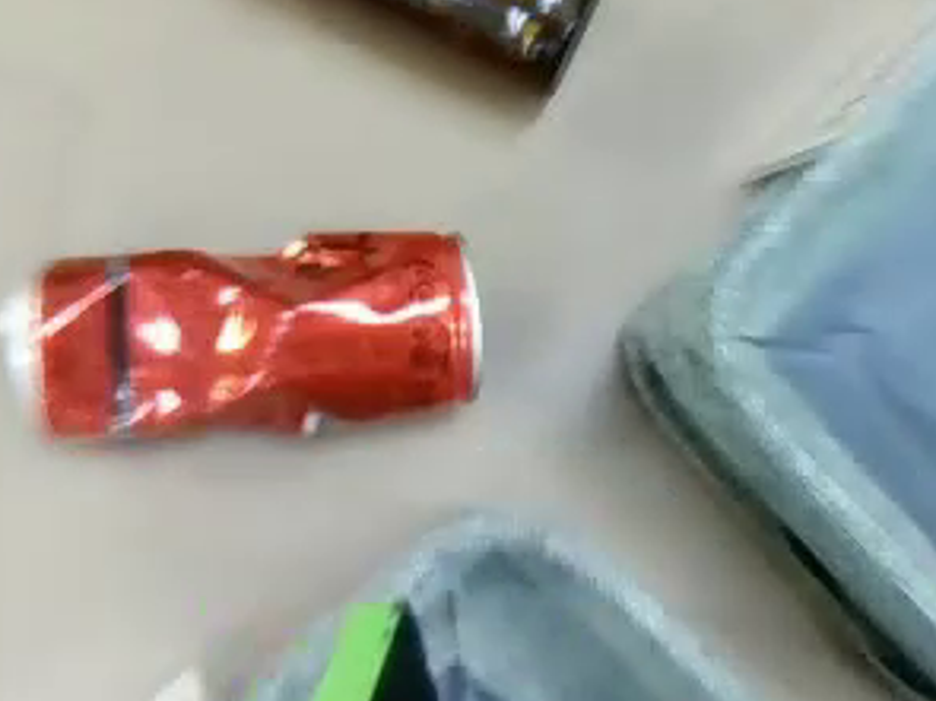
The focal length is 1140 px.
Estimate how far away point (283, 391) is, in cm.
30.0
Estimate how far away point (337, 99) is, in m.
0.36
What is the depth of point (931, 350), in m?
0.37
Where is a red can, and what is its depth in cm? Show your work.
Pixel: (353, 325)
Opposite edges: (240, 259), (257, 426)
Apparent span = sqrt((257 - 240)^2 + (426 - 259)^2) = 168 px
Physical span: about 4.6 cm
Distance from the camera = focal length * physical span / apparent span = 1140 * 4.6 / 168 = 31.2 cm
